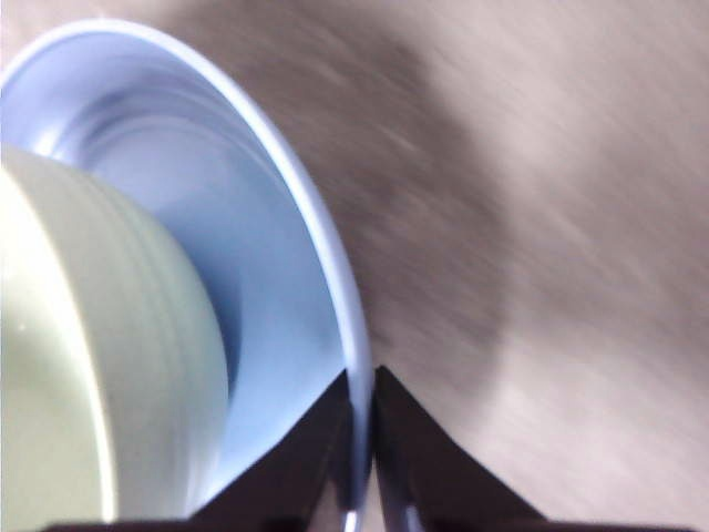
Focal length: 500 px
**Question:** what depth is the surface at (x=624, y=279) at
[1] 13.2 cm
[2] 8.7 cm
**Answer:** 1

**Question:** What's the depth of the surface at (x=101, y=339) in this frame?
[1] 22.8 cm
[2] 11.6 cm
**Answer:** 2

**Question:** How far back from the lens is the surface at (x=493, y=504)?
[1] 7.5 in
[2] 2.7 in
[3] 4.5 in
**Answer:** 2

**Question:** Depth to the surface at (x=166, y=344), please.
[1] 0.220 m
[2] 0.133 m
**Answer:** 2

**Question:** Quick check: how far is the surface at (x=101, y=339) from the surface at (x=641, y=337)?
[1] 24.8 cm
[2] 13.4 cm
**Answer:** 2

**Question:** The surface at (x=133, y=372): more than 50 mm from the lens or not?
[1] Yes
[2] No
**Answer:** 1

